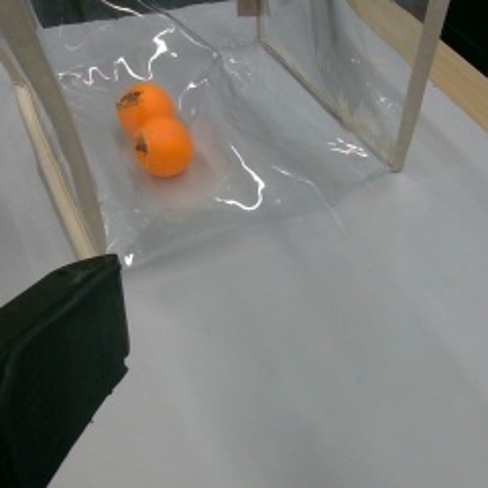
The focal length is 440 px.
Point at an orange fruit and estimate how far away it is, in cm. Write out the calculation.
Pixel: (145, 104)
Endpoints: (118, 118), (168, 94)
Apparent span = √((168 - 118)² + (118 - 94)²) = 55 px
Actual span ≈ 3.9 cm
Depth = focal length × actual span / apparent span = 440 × 3.9 / 55 = 31.2 cm
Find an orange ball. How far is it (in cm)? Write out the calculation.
Pixel: (163, 141)
Endpoints: (135, 147), (194, 147)
Apparent span = 194 - 135 = 59 px
Actual span ≈ 4.0 cm
Depth = focal length × actual span / apparent span = 440 × 4.0 / 59 = 29.8 cm
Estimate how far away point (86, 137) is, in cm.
33.0
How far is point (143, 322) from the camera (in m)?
0.255
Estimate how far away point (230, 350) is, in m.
0.252
